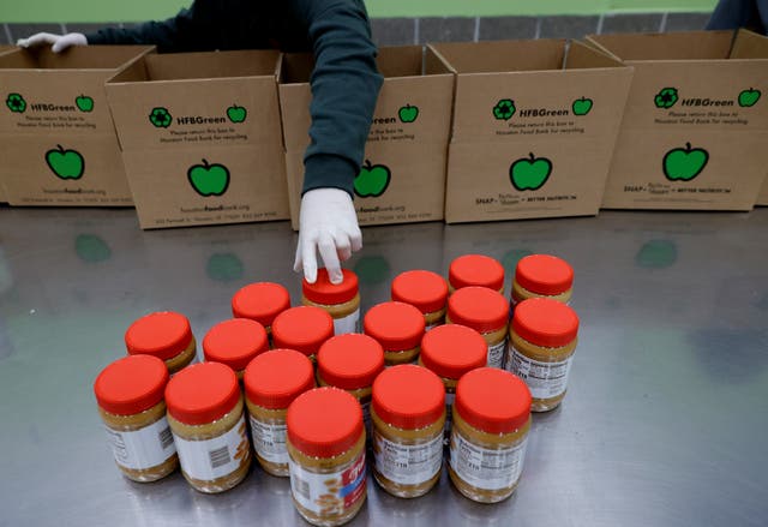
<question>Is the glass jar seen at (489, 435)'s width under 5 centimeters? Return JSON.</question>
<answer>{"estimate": false}</answer>
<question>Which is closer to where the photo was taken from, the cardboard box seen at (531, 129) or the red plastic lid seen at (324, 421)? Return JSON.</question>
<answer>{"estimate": "red plastic lid"}</answer>
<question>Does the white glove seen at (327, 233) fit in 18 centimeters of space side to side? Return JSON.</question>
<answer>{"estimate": true}</answer>
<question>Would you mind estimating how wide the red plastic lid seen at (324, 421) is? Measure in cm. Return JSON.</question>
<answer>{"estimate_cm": 7.1}</answer>
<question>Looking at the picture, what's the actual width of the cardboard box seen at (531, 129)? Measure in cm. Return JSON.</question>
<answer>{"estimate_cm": 38.9}</answer>
